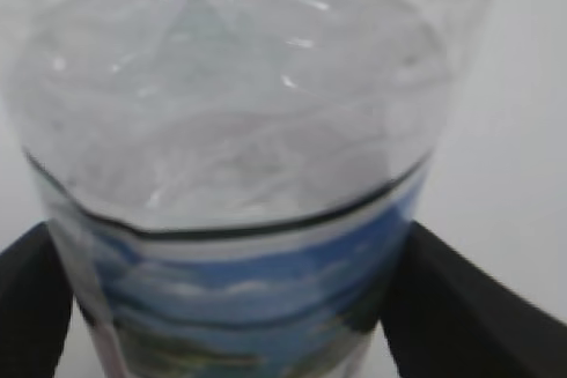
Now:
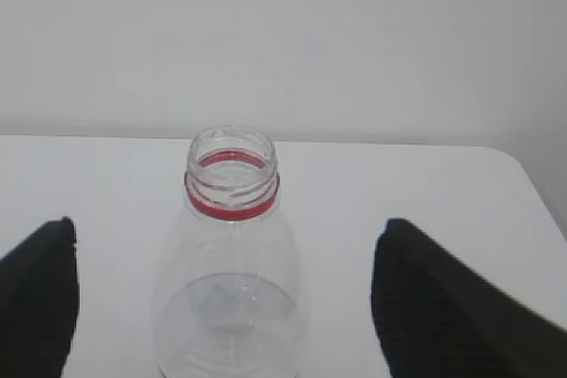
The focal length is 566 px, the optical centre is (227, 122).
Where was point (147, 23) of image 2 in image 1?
out of view
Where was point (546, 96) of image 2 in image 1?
out of view
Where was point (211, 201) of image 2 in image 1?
out of view
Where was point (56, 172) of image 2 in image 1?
out of view
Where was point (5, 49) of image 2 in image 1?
out of view
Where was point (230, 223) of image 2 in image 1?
out of view
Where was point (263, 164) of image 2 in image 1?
out of view
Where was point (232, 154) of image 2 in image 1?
out of view
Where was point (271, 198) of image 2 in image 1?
out of view
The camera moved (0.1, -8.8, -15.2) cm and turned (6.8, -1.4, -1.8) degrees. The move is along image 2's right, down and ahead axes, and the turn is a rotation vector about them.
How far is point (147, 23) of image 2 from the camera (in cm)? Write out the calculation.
In image 1: out of view, so can't triangulate
Depth ≈ 48.4 cm
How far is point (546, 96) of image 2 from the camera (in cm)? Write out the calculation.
In image 1: out of view, so can't triangulate
Depth ≈ 51.4 cm
